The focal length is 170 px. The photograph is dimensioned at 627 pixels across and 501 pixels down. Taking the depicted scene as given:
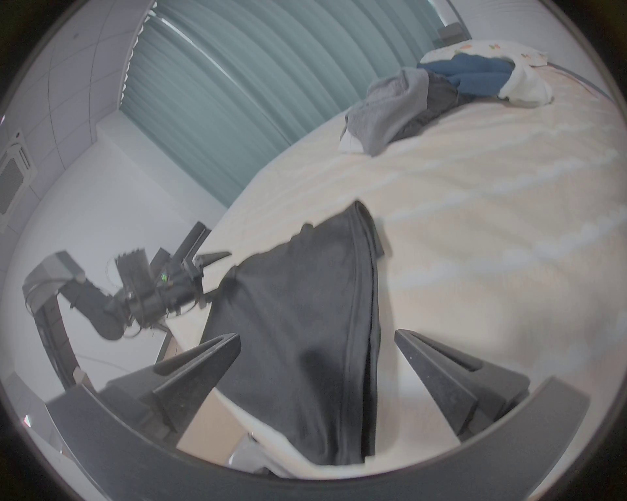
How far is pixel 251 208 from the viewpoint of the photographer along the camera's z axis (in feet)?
2.107

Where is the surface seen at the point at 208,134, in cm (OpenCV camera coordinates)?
(-122.8, -135.9, 154.8)

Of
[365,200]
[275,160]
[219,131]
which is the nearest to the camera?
[365,200]

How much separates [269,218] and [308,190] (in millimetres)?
125

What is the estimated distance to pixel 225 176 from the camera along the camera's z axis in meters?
2.036

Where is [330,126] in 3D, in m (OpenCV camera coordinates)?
(0.093, -0.656, 0.769)

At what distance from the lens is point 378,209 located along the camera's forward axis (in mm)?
195

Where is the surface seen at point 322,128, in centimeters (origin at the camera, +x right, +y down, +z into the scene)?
(6.0, -75.3, 90.0)

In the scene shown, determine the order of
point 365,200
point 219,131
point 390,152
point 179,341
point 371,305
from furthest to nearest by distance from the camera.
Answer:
point 219,131, point 179,341, point 390,152, point 365,200, point 371,305

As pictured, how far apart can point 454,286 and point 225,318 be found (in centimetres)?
27.3

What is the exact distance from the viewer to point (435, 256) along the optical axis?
0.120 m

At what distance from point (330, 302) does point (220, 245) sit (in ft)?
2.060

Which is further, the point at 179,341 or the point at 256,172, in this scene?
the point at 256,172

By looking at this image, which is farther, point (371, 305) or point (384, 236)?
point (384, 236)

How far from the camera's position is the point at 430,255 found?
0.124 meters

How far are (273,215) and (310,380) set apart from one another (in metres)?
0.373

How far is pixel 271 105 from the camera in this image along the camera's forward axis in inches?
48.93

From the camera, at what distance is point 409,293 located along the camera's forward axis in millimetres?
119

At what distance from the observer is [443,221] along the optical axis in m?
0.131

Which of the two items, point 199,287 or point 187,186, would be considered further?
point 187,186

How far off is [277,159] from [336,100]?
0.721 meters

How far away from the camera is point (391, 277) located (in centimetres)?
13.7

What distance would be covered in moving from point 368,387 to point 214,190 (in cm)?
286.0
